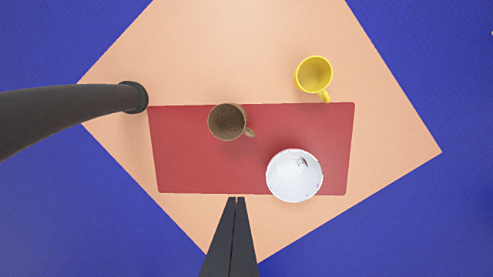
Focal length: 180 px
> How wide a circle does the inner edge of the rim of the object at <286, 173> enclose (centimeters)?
14
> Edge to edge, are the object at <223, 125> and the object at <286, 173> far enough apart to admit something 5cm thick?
yes
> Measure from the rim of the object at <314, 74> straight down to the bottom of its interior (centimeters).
7
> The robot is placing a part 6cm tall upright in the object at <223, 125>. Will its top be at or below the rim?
yes
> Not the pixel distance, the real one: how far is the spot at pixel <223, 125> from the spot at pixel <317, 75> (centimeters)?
28
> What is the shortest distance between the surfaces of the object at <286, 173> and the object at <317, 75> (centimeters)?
13
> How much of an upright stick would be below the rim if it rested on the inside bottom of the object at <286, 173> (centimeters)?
6
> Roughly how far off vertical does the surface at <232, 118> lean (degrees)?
90
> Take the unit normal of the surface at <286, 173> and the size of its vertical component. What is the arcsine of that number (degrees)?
90
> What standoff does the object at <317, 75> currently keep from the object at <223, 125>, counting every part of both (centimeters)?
14
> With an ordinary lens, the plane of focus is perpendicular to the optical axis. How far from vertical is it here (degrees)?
77
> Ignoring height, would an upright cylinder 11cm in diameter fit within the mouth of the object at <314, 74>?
no
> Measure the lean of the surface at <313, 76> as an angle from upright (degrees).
90
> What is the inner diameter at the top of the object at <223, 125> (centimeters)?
8
